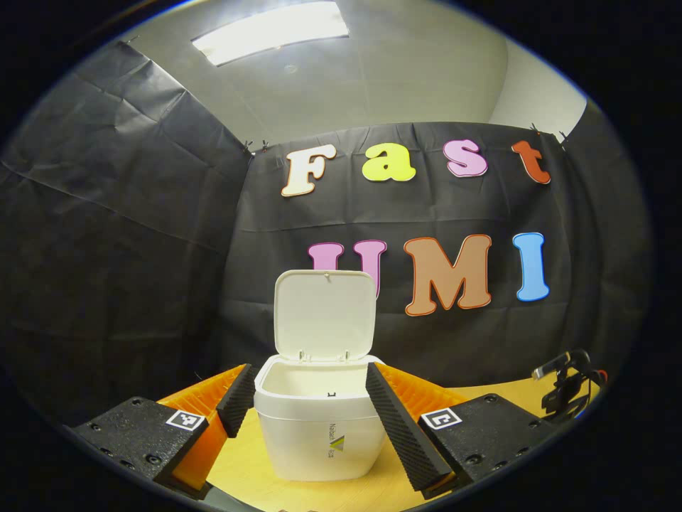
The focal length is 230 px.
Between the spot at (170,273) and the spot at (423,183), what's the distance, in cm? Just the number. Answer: 104.1
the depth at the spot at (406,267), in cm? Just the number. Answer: 80.5
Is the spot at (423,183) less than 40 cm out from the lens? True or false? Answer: False.
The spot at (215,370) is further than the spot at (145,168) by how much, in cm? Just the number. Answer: 31.4
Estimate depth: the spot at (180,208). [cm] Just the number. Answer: 64.7
